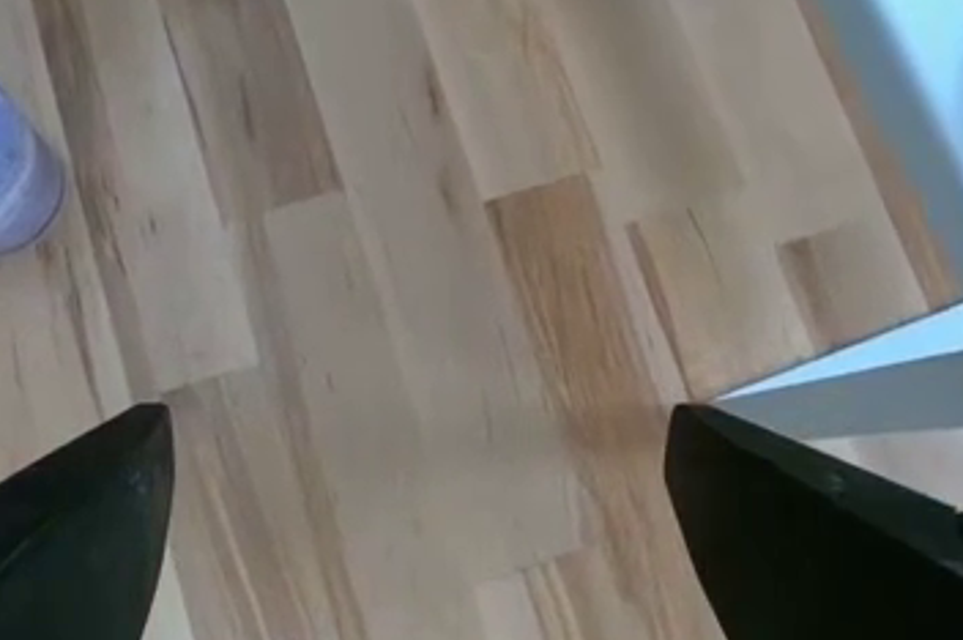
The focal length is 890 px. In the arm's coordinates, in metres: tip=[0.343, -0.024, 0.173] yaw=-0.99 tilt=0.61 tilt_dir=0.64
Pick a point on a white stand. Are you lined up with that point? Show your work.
White stand: pixel (917, 381)
Going straight down, the gripper lands at: (413, 482)
Error right in the image: about 0.103 m
Error up in the image: about 0.016 m
Image right, in the arm's axes = (cos(yaw), sin(yaw)) = (cos(-0.99), sin(-0.99)) = (0.549, -0.836)
Image up, in the arm's axes = (-sin(yaw), cos(yaw)) = (0.836, 0.549)
Move = error right * image right + error up * image up = 0.103 * (0.549, -0.836) + 0.016 * (0.836, 0.549) = (0.070, -0.077) m
Goal = tip + move = (0.343, -0.024) + (0.070, -0.077) = (0.413, -0.101) m
Length of the move = sqrt(0.070^2 + (-0.077)^2) = 0.104 m
Lined up (within 0.02 m)? 0.104 >= 0.02, so no
